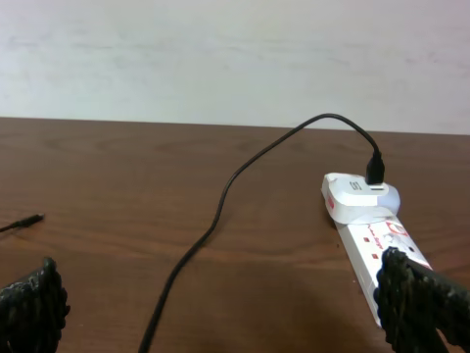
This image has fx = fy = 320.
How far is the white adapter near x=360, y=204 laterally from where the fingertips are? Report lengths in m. About 0.149 metres right, I think.
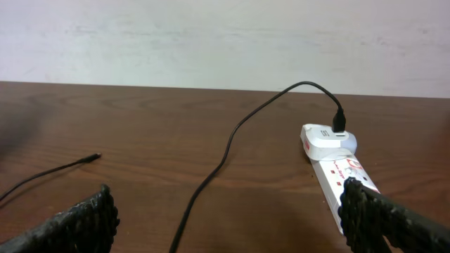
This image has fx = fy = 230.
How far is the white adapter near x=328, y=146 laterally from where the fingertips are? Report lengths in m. About 0.148 metres right, I think.
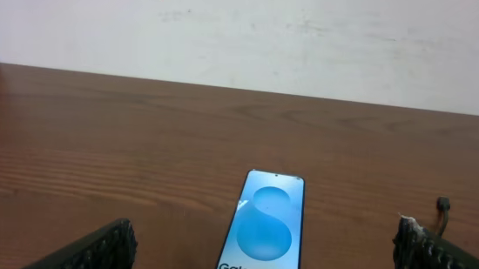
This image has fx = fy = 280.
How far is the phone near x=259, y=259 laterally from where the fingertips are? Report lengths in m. About 0.009 metres left, I think.
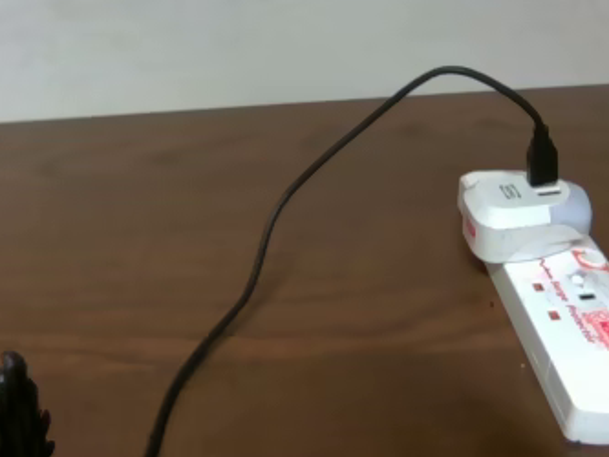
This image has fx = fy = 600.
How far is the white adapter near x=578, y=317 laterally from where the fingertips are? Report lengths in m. About 0.131 metres right, I think.
